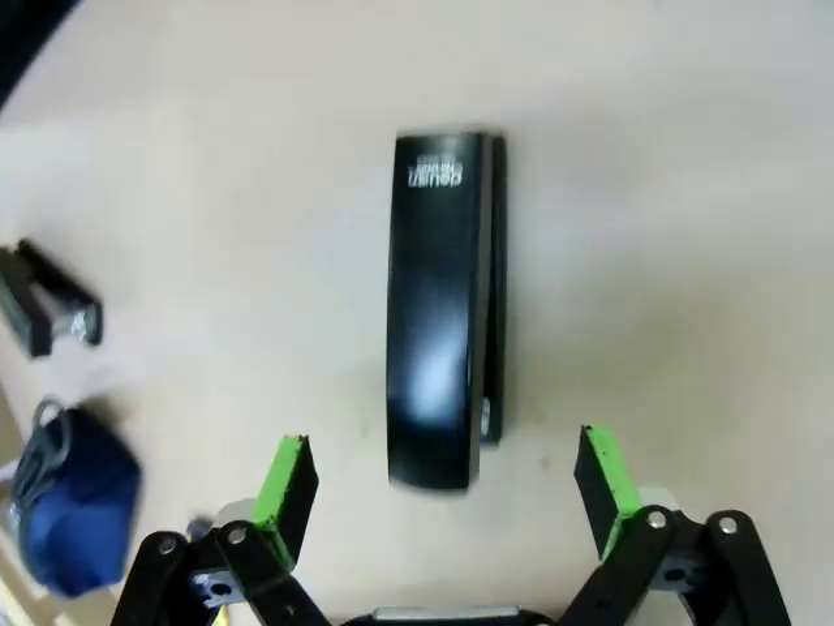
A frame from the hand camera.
[INFO] the long black stapler at (442, 307) z-depth: 13.7 cm.
[INFO] the long black stapler at (442, 307) overall length: 11.1 cm.
